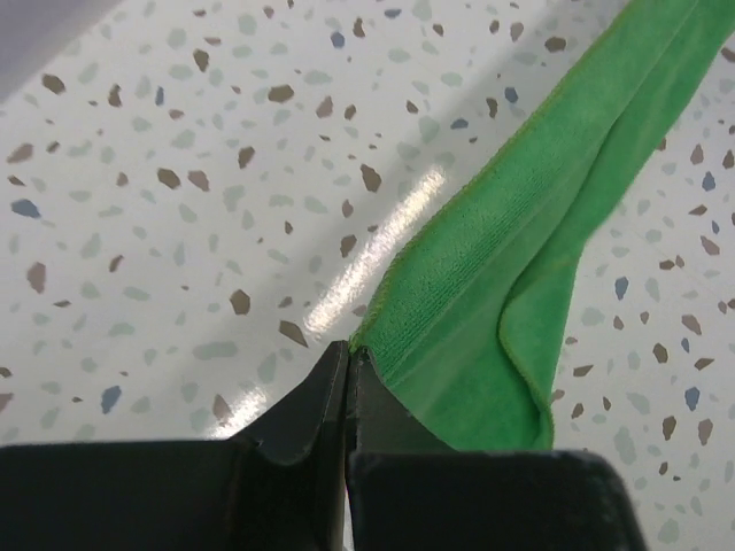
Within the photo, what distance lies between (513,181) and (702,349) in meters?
0.286

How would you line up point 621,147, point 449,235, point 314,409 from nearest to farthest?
point 314,409 < point 449,235 < point 621,147

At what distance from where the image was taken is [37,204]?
1.077 ft

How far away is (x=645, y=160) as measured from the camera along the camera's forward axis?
389 mm

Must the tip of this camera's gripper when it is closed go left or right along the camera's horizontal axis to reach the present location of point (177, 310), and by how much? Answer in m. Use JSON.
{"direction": "left", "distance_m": 0.136}

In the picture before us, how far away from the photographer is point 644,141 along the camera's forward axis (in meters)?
0.383

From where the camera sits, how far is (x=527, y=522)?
2.9 cm

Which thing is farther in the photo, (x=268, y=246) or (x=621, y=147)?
(x=621, y=147)

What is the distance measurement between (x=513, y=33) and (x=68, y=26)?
376 mm

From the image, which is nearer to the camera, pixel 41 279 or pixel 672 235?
pixel 41 279

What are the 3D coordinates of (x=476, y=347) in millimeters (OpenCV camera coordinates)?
(74, 50, 327)

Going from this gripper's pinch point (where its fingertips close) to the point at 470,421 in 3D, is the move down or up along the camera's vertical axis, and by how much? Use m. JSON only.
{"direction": "down", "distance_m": 0.079}

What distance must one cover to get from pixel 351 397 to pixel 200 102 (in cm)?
33.7

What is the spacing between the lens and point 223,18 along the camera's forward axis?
0.373 m

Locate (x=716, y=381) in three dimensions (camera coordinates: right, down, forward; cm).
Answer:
(27.7, 8.3, 36.0)

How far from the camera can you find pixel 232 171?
0.349 metres

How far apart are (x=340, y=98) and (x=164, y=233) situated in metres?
0.177

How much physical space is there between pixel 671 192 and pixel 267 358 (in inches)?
14.53

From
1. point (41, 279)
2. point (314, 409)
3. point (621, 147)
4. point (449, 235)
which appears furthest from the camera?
point (621, 147)

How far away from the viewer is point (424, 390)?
31.0cm

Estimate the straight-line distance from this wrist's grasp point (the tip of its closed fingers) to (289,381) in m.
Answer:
0.191

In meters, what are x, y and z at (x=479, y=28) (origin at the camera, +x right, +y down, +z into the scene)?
(0.094, -0.225, 0.398)

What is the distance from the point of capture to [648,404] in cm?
35.0

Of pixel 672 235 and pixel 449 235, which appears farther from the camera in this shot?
pixel 672 235

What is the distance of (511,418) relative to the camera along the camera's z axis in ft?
1.085

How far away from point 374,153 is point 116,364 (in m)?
0.250

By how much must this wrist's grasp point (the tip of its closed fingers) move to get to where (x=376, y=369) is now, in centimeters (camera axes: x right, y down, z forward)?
(0.8, -0.1, -3.0)
